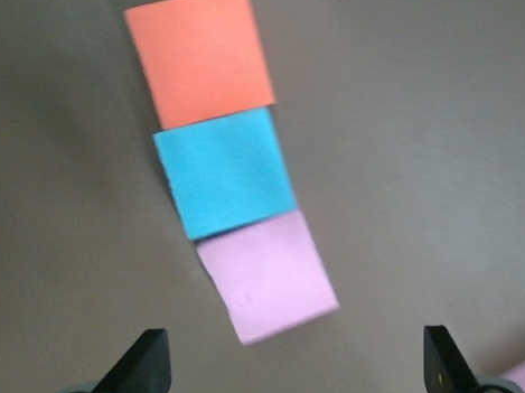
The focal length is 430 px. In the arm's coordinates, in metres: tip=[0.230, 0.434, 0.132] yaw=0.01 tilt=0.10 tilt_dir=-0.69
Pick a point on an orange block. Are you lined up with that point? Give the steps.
Orange block: pixel (197, 44)
Going straight down, the gripper lands at: (295, 259)
Error right in the image ~ -0.046 m
Error up in the image ~ 0.113 m
Image right, in the arm's axes = (cos(yaw), sin(yaw)) = (cos(0.01), sin(0.01)) = (1.000, 0.010)
Image up, in the arm's axes = (-sin(yaw), cos(yaw)) = (-0.010, 1.000)
Move = error right * image right + error up * image up = -0.046 * (1.000, 0.010) + 0.113 * (-0.010, 1.000) = (-0.047, 0.113) m
Goal = tip + move = (0.230, 0.434) + (-0.047, 0.113) = (0.183, 0.547) m
Distance to move = sqrt((-0.047)**2 + 0.113**2) = 0.122 m
Lined up (within 0.02 m)? 0.122 >= 0.02, so no
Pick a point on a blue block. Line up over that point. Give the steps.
Blue block: pixel (225, 167)
Going straight down, the gripper lands at: (295, 259)
Error right in the image ~ -0.034 m
Error up in the image ~ 0.051 m
Image right, in the arm's axes = (cos(yaw), sin(yaw)) = (cos(0.01), sin(0.01)) = (1.000, 0.010)
Image up, in the arm's axes = (-sin(yaw), cos(yaw)) = (-0.010, 1.000)
Move = error right * image right + error up * image up = -0.034 * (1.000, 0.010) + 0.051 * (-0.010, 1.000) = (-0.035, 0.051) m
Goal = tip + move = (0.230, 0.434) + (-0.035, 0.051) = (0.195, 0.485) m
Distance to move = sqrt((-0.035)**2 + 0.051**2) = 0.062 m
Lined up to begin with (within 0.02 m)? 0.062 >= 0.02, so no
